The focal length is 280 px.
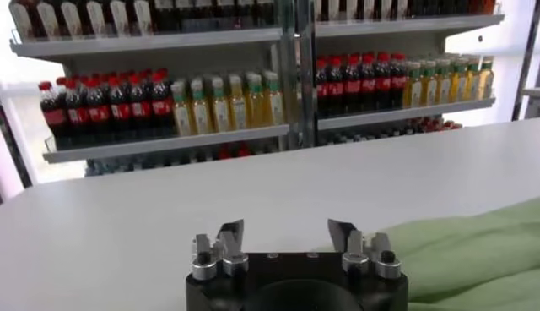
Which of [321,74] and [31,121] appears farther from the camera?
[31,121]

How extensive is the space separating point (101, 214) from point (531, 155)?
0.703 metres

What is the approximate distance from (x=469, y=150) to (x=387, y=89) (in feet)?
2.341

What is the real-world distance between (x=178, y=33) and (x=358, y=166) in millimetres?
814

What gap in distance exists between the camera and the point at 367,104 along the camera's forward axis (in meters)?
1.179

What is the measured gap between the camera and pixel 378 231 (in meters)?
0.308

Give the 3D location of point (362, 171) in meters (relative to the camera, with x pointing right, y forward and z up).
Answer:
(0.153, 0.462, -0.020)

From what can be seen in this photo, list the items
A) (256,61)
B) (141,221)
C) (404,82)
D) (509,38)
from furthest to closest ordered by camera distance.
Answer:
(509,38) > (256,61) > (404,82) > (141,221)

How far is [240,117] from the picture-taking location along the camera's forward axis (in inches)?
42.45

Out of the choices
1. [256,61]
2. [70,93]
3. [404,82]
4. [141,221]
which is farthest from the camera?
[256,61]

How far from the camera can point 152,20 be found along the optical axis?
954 millimetres

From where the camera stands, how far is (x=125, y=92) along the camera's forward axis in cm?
98.4

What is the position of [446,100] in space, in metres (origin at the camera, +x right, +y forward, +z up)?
(0.795, 1.242, 0.268)

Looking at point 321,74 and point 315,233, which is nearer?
point 315,233

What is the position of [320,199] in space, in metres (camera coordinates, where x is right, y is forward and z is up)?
(0.070, 0.391, -0.054)

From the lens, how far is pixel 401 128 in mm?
1444

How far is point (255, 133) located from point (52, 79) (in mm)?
1178

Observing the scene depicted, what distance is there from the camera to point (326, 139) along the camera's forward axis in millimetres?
1376

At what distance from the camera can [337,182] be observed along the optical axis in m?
0.432

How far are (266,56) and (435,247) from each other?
49.59 inches

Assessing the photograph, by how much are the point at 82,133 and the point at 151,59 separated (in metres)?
0.460

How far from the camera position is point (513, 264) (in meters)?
0.244

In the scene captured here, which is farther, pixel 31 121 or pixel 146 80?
pixel 31 121
